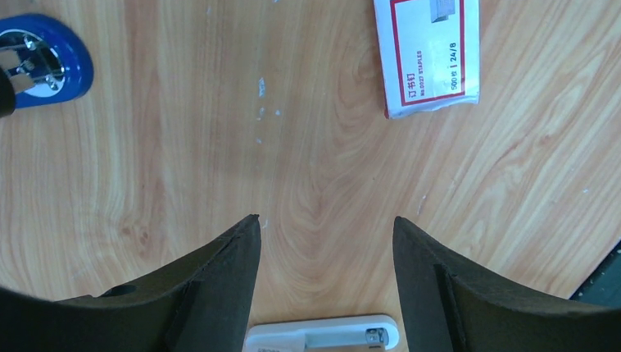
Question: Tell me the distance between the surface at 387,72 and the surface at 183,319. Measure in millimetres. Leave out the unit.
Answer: 118

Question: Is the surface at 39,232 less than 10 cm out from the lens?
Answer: Nope.

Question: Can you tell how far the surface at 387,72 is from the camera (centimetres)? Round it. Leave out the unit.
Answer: 14

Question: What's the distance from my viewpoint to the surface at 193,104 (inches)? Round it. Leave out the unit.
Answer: 7

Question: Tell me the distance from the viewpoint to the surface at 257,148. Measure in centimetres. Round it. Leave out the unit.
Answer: 18

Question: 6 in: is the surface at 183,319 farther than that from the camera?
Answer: Nope.

